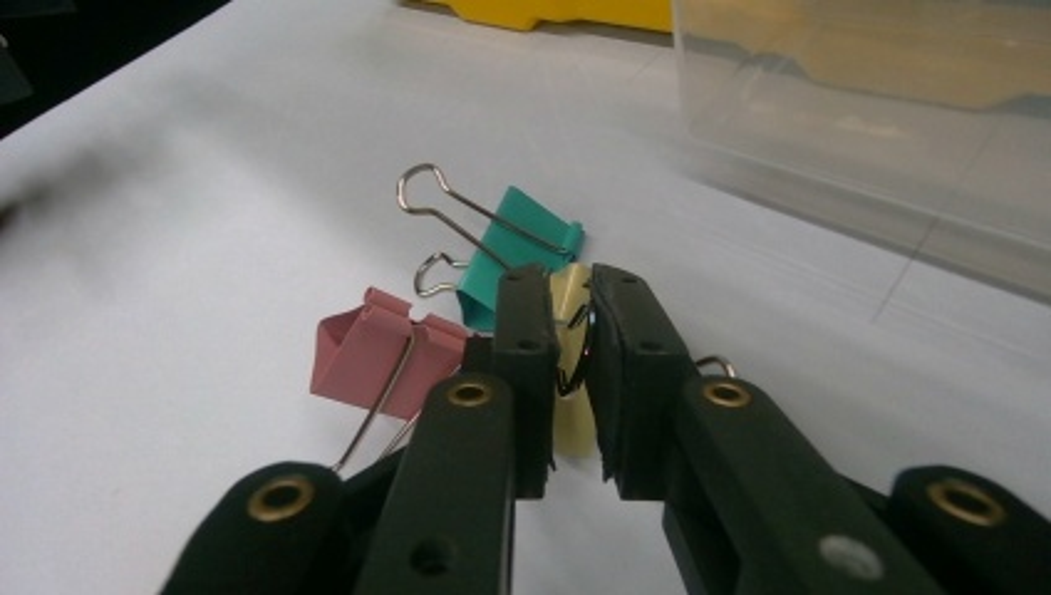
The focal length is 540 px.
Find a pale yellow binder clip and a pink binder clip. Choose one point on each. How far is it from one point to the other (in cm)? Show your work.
Pale yellow binder clip: pixel (571, 291), depth: about 11.6 cm
Pink binder clip: pixel (385, 355), depth: about 12.0 cm
Difference across the image: about 4.3 cm
Depth difference = 12.0 - 11.6 = 0.4 cm
Straight-line distance = sqrt(difference across the image^2 + depth difference^2) = sqrt(4.3^2 + 0.4^2) = 4.3 cm
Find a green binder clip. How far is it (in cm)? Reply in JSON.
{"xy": [526, 239], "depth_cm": 16.0}
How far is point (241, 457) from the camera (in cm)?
15.8
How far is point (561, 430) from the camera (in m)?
0.116
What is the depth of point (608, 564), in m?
0.115
